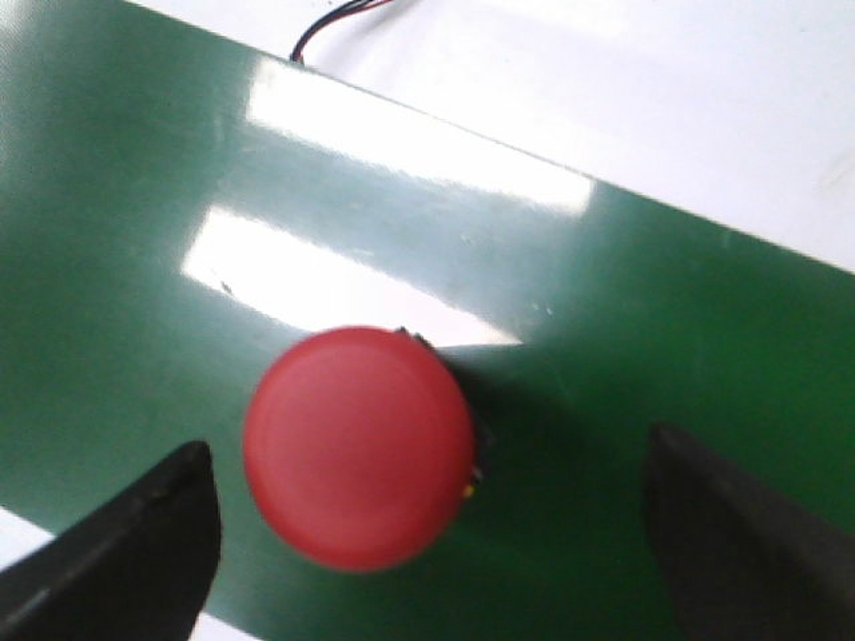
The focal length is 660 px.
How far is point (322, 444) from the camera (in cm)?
10.6
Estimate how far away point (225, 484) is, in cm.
18.2
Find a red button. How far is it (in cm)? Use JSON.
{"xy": [361, 440], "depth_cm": 10.6}
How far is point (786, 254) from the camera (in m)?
0.174
